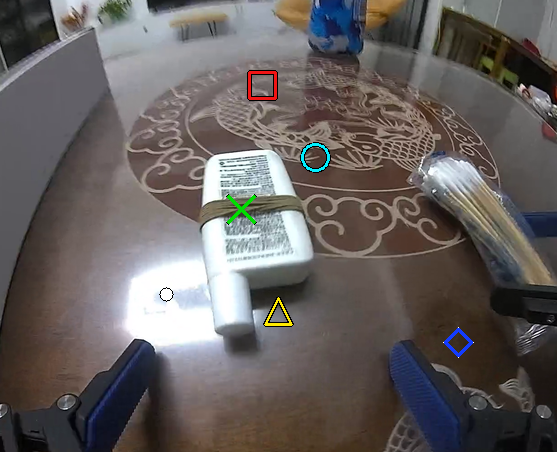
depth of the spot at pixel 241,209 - 139 millimeters
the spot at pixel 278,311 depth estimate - 125 millimeters
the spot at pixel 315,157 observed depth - 196 millimeters
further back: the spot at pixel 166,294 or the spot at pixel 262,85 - the spot at pixel 262,85
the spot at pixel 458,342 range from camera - 115 millimeters
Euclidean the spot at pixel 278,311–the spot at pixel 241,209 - 53 millimeters
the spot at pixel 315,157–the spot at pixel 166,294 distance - 135 millimeters
